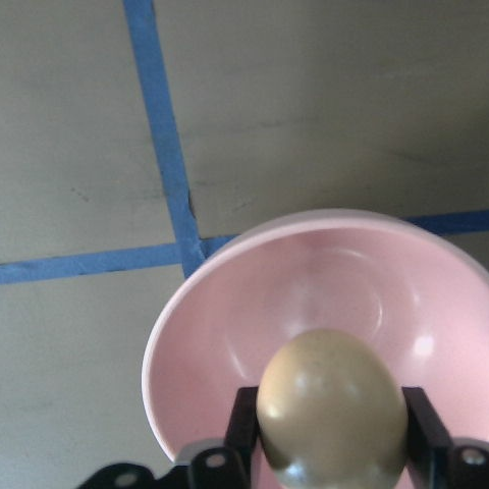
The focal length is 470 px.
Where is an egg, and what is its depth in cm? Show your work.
Position in the image: (332, 413)
Opposite edges: (257, 409), (405, 409)
Size in the image = 405 - 257 = 148 px
Physical size ≈ 4.4 cm
Distance = focal length × physical size / size in the image = 470 × 4.4 / 148 = 14.0 cm
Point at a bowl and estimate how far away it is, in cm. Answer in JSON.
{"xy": [364, 274], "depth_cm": 20.2}
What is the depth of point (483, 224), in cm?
20.3
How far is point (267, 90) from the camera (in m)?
0.18
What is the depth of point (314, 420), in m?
0.13
